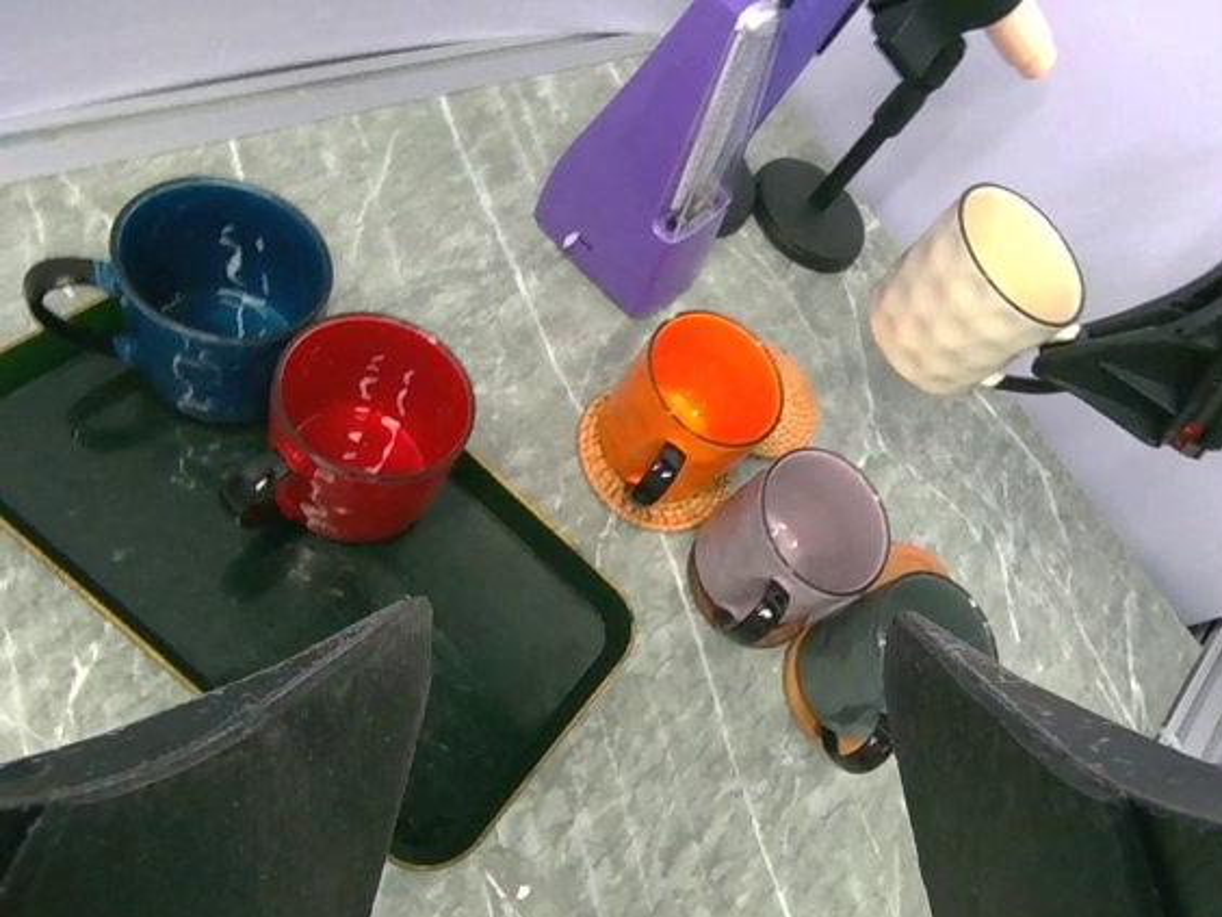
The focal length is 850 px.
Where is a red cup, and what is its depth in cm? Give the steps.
Location: (369, 423)
Edges: (322, 533), (404, 321)
Apparent size = sqrt((404 - 322)^2 + (533 - 321)^2) = 227 px
Real size: about 11.2 cm
Depth = focal length * real size / apparent size = 850 * 11.2 / 227 = 41.9 cm
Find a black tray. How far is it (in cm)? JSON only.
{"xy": [499, 629], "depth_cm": 46.0}
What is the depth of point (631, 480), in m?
0.514
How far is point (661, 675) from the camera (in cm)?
49.8
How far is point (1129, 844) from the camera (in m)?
0.066
